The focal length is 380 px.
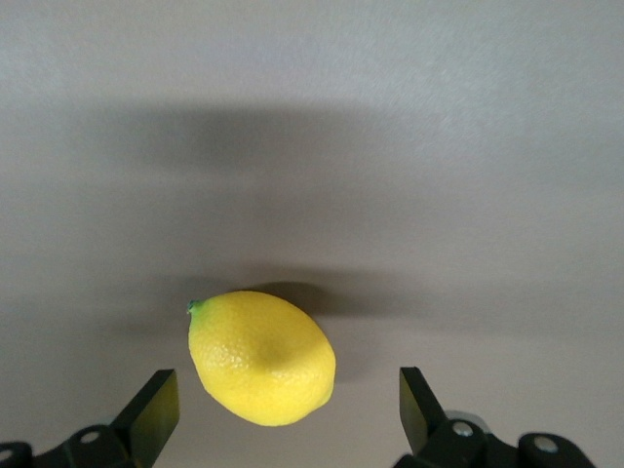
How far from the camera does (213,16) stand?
17.2 cm

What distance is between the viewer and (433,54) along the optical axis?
0.568 ft

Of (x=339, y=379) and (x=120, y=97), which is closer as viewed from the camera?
(x=120, y=97)

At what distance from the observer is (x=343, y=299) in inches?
8.56

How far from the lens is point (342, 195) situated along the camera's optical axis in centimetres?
19.7

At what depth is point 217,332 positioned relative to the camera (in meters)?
0.184

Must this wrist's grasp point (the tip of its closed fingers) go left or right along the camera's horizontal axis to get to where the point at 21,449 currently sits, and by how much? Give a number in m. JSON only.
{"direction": "left", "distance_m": 0.065}

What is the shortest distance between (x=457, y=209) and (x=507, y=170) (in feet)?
0.100

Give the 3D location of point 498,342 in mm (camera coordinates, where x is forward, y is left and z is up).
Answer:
(222, -109, -63)

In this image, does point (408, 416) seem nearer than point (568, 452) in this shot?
No

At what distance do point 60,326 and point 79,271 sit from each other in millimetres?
42

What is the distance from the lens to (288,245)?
0.682 ft

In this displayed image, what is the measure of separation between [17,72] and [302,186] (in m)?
0.151

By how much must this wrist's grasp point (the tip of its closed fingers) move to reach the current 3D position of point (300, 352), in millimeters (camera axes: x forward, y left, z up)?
(22, -4, 2)

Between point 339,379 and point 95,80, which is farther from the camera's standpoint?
point 339,379

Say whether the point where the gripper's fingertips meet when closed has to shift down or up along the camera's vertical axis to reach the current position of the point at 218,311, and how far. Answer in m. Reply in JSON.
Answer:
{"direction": "up", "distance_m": 0.021}

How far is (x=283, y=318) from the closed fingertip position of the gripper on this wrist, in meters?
0.033

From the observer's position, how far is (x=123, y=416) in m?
0.115

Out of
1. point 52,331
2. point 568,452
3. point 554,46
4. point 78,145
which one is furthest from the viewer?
point 52,331

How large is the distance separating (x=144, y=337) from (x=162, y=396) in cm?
11.1

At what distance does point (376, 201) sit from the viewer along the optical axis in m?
0.197

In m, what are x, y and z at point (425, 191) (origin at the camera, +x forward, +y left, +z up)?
(0.194, -0.057, 0.023)

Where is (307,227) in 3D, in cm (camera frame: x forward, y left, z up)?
(20.4, 0.4, 0.4)

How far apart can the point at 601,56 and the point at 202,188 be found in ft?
0.656

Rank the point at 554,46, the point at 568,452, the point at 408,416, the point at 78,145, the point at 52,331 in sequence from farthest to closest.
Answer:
the point at 52,331 > the point at 78,145 > the point at 554,46 > the point at 408,416 > the point at 568,452

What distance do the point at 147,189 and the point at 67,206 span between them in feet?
0.157

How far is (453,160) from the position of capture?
0.188m
